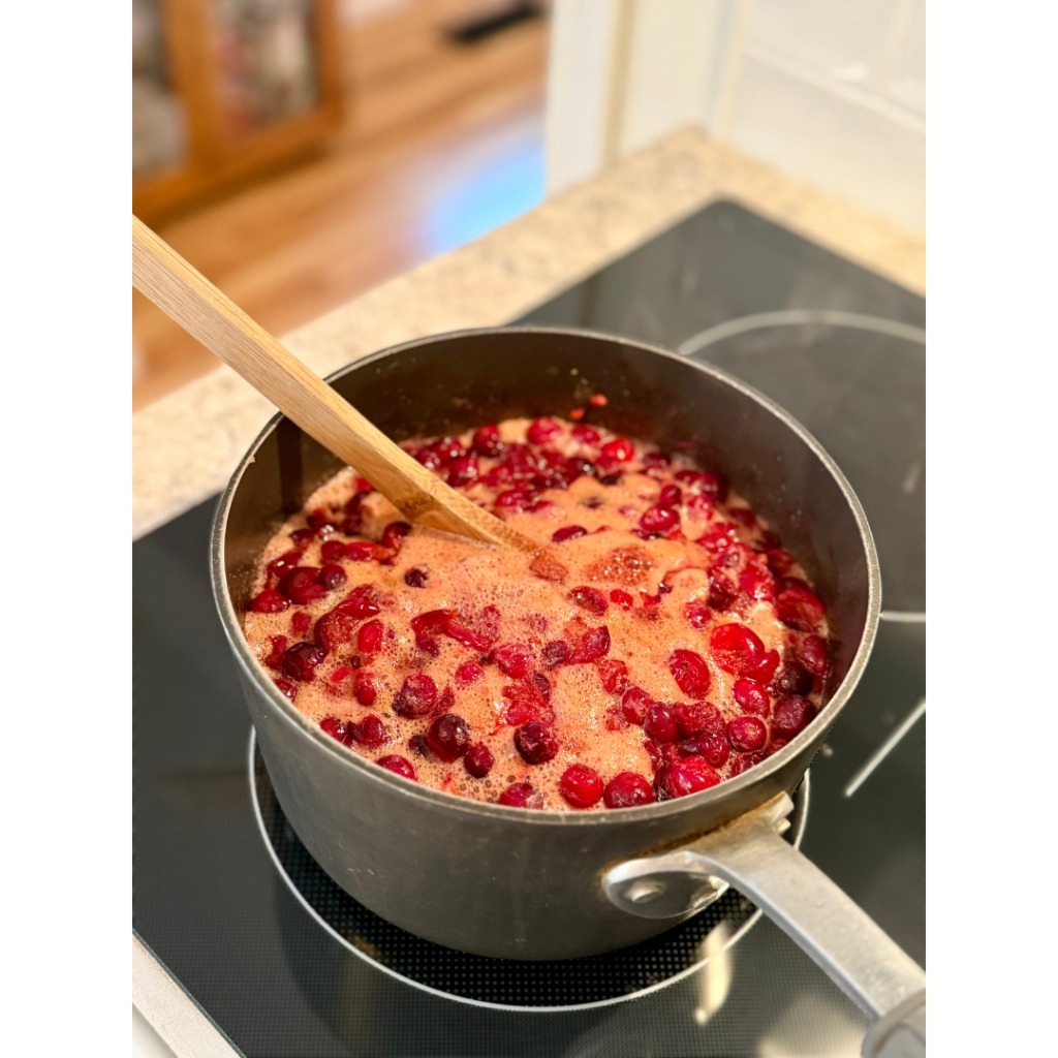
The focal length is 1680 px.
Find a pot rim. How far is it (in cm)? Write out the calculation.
Location: (528, 812)
Opposite edges: (221, 612), (872, 638)
Size in pixels = √((872 − 221)² + (638 − 612)²) = 652 px
Physical size ≈ 19.6 cm
Distance from the camera = focal length × physical size / size in pixels = 1680 × 19.6 / 652 = 50.5 cm
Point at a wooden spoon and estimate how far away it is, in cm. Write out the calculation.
Location: (304, 395)
Opposite edges: (132, 252), (532, 550)
Size in pixels = √((532 − 132)² + (550 − 252)²) = 499 px
Physical size ≈ 16.9 cm
Distance from the camera = focal length × physical size / size in pixels = 1680 × 16.9 / 499 = 56.9 cm
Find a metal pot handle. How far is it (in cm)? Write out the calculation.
Location: (789, 911)
Opposite edges: (627, 861), (923, 1000)
Size in pixels = √((923 − 627)² + (1000 − 861)²) = 327 px
Physical size ≈ 9.4 cm
Distance from the camera = focal length × physical size / size in pixels = 1680 × 9.4 / 327 = 48.3 cm
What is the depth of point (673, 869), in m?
0.499
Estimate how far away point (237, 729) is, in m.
0.650
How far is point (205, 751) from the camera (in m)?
0.643
